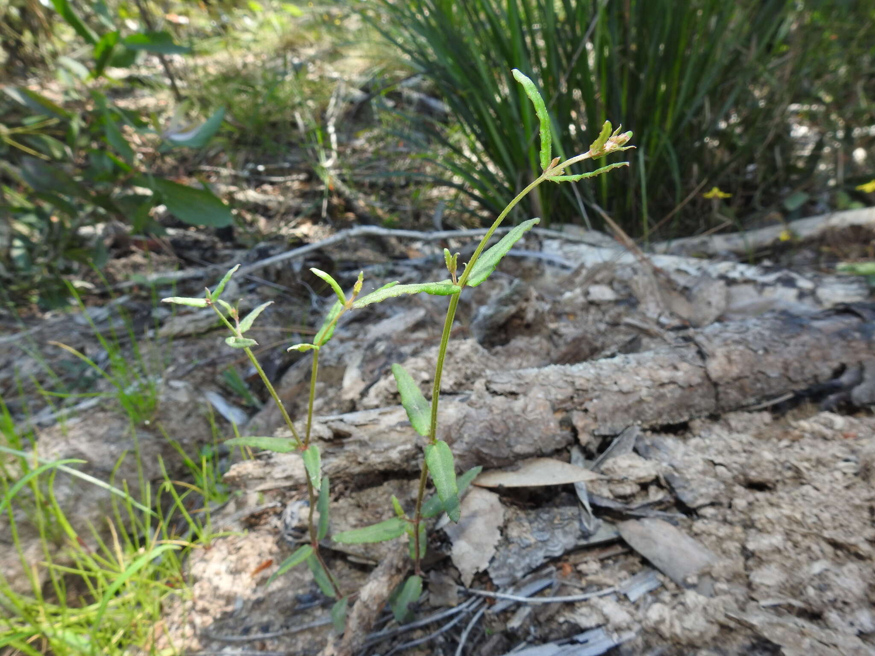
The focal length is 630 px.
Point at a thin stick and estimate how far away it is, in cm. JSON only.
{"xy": [539, 597], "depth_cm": 32.7}
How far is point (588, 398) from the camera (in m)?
0.389
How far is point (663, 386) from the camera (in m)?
0.396
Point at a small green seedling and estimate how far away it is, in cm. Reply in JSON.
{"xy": [404, 379], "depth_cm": 29.2}
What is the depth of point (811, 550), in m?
0.306
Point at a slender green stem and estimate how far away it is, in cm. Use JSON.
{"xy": [444, 345], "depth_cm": 24.6}
